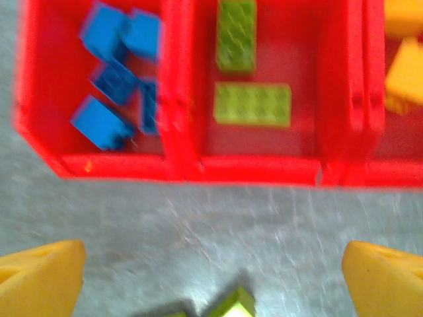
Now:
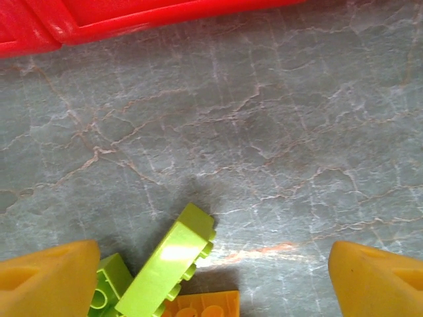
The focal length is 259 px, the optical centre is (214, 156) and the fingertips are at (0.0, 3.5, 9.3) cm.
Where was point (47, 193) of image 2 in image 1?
[143, 261]
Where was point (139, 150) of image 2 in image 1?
[212, 245]
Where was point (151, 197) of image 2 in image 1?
[214, 276]
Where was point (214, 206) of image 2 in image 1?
[255, 290]
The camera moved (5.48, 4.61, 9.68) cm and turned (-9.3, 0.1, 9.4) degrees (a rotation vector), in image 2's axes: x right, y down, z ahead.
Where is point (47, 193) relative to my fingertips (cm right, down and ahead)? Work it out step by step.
Same point in image 1: (143, 261)
Lens distortion: small
Corrected for the turn = (143, 261) rotated by (9.3, -0.1, -9.4) degrees = (160, 224)
Disparity in x = 160 - 47 = 113 px
Pixels from centre = 160 - 214 = -54 px
Depth = (focal length · move right - pixels from centre · move ahead) / disparity = (259 · 5.48 - (-54) · 9.68) / 113 = (1419.32 - (-522.72)) / 113 = 1942.04 / 113 = 17.2 cm
Right of the camera = (x - centre x) · depth / focal length = (47 - 214) · 17.2 / 259 = -11.1 cm
Down from the camera = (y - centre y) · depth / focal length = (193 - 156) · 17.2 / 259 = 2.5 cm
Offset = (right, down, depth) - fingertips = (-11.1, 2.5, 17.2) - (0.0, 3.5, 9.3) = (-11.1, -1.0, 7.9) cm
Between the fingers? no
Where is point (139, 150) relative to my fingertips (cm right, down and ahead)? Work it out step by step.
Same point in image 1: (212, 245)
Lens distortion: small
Corrected for the turn = (212, 245) rotated by (9.3, -0.1, -9.4) degrees = (222, 199)
Disparity in x = 222 - 139 = 83 px
Pixels from centre = 222 - 214 = 8 px
Depth = (focal length · move right - pixels from centre · move ahead) / disparity = (259 · 5.48 - 8 · 9.68) / 83 = (1419.32 - 77.44) / 83 = 1341.88 / 83 = 16.2 cm
Right of the camera = (x - centre x) · depth / focal length = (139 - 214) · 16.2 / 259 = -4.7 cm
Down from the camera = (y - centre y) · depth / focal length = (150 - 156) · 16.2 / 259 = -0.4 cm
Offset = (right, down, depth) - fingertips = (-4.7, -0.4, 16.2) - (0.0, 3.5, 9.3) = (-4.7, -3.9, 6.9) cm
Between the fingers? no
